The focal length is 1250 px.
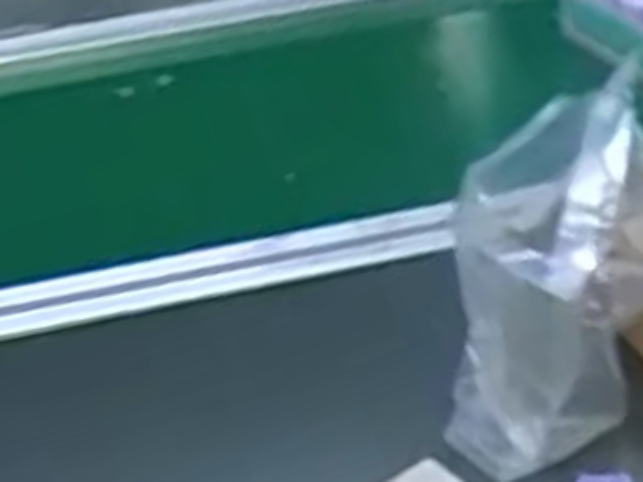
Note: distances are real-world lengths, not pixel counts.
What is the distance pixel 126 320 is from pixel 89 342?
0.026 metres

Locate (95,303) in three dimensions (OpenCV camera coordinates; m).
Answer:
(-0.123, 0.035, 0.672)

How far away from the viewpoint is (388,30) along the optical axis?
105.4 cm

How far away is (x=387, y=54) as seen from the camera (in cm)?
106.2

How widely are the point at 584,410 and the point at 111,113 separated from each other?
1.735ft

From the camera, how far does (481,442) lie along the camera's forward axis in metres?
0.586

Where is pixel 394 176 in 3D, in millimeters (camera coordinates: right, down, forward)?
(63, -58, 1124)

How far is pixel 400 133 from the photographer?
1.111 m

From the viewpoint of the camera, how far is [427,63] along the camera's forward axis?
107.1cm

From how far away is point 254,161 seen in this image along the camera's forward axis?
1107 mm

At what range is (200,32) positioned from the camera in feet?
3.212

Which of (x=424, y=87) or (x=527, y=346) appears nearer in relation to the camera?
(x=527, y=346)

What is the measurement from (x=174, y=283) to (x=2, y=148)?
34.3 centimetres

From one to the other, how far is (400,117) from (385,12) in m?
0.107

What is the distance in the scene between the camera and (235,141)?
108.3 centimetres

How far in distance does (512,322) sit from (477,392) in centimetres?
6.7

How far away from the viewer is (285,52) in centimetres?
103.0

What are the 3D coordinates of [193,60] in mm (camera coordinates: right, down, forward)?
(-103, -147, 1002)

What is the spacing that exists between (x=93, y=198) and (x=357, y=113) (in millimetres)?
244
